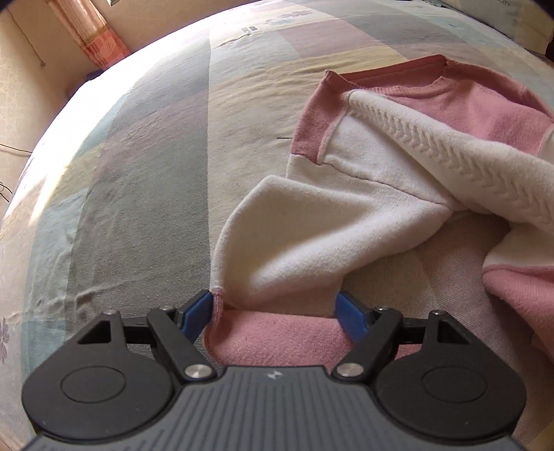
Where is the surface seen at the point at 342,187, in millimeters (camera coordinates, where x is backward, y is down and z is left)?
(-222, -42, -60)

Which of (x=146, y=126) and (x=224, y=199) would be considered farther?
(x=146, y=126)

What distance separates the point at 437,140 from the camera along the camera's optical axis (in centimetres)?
16.6

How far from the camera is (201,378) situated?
0.058 metres

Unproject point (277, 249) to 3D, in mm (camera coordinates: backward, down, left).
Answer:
(-181, 11, -2)

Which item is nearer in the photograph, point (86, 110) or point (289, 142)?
point (289, 142)

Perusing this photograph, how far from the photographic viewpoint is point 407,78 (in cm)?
27.9

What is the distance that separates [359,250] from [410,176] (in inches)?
4.01

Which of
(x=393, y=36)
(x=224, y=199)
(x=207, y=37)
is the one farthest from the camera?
(x=207, y=37)

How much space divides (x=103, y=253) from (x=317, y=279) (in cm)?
26.0

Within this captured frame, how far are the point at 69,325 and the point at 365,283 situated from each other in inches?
13.31

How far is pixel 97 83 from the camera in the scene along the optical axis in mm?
815

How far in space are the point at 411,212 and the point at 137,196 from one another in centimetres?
30.7

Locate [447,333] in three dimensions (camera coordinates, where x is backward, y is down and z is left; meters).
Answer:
(-0.077, 0.037, -0.065)

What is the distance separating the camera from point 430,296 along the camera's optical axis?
0.548 feet

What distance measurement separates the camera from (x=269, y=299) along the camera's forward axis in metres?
0.171

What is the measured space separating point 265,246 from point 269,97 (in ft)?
0.812

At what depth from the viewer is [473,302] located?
0.154 metres

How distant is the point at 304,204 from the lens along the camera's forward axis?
0.188 meters

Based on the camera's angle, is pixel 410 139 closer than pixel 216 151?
Yes

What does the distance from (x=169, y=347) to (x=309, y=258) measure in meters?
0.115

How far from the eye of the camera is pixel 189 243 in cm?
24.0

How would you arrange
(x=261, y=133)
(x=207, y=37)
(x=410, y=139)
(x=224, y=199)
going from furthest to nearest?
(x=207, y=37), (x=261, y=133), (x=224, y=199), (x=410, y=139)
